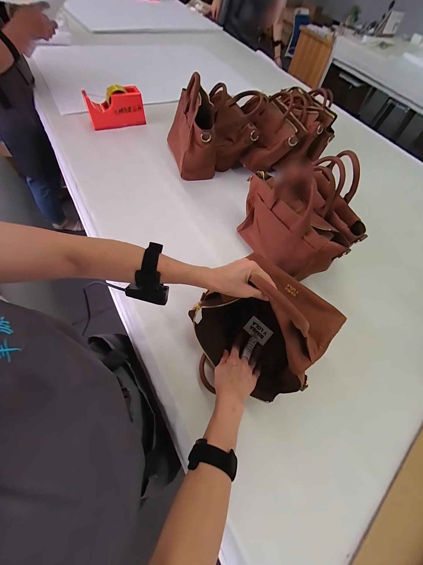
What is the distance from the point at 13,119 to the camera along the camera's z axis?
929 millimetres

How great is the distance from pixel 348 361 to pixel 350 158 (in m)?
0.469

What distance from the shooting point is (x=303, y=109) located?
76.3 centimetres

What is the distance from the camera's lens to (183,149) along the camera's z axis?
698mm

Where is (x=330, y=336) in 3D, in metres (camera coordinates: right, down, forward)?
(0.221, 0.100, 0.400)

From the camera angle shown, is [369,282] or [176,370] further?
[369,282]

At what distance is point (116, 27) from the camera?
4.611 feet

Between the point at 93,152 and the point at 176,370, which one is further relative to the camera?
the point at 93,152

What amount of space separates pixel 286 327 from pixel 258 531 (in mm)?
355

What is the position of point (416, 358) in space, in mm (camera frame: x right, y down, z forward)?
(483, 179, 507)

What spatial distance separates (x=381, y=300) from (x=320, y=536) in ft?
1.779

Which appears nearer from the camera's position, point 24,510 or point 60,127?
point 24,510

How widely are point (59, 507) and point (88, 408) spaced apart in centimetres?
7.5

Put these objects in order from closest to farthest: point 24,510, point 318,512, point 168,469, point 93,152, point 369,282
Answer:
point 24,510
point 318,512
point 168,469
point 369,282
point 93,152

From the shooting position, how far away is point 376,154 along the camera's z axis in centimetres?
78.5

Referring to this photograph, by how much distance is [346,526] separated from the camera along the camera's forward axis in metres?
0.364

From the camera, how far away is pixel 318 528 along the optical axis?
0.367 meters

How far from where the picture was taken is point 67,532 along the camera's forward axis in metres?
0.141

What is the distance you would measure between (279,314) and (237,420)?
7.06 inches

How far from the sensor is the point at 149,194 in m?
0.839

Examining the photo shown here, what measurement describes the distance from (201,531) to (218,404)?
0.137 m

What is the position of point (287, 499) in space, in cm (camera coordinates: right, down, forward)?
(13.8, 39.2, 39.1)

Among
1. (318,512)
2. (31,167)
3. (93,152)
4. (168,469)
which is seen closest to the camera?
(318,512)
